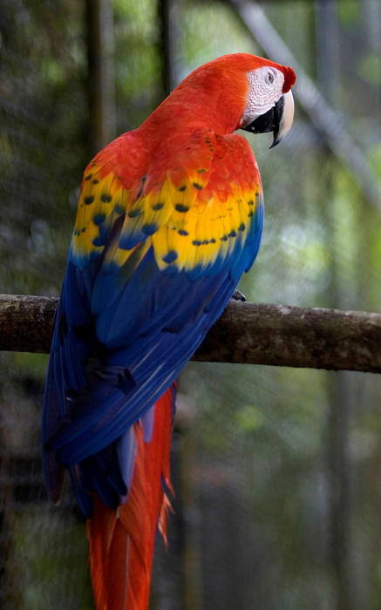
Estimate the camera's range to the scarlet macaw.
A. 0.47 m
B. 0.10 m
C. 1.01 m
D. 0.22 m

C.

